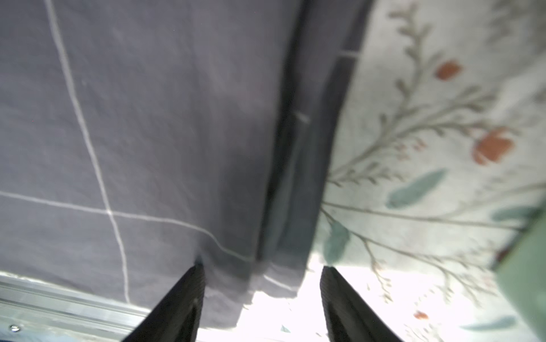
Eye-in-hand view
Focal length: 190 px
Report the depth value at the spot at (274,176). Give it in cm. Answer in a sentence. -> The spot at (274,176) sits about 7.9 cm away.
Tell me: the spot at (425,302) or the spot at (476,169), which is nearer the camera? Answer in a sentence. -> That would be the spot at (476,169).
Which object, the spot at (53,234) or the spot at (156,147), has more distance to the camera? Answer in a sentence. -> The farther one is the spot at (53,234).
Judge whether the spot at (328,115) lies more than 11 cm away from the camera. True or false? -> false
